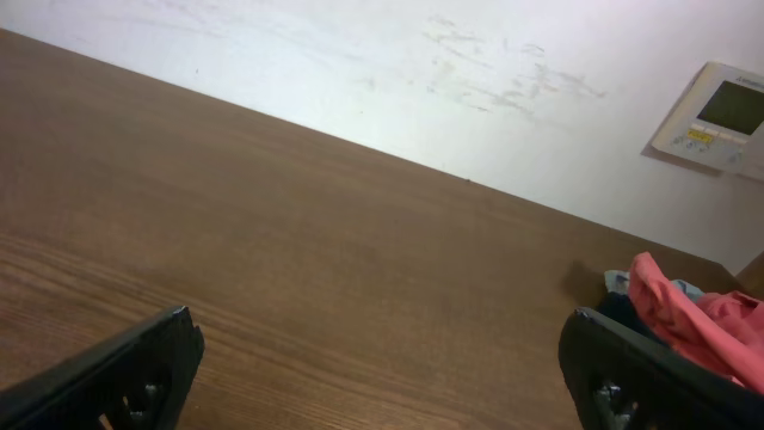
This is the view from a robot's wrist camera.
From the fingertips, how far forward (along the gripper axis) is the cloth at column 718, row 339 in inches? Approx. 6.5 in.
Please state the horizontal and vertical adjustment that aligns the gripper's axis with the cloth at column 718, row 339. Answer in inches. Move the gripper 10.5 in to the right and 5.7 in down.
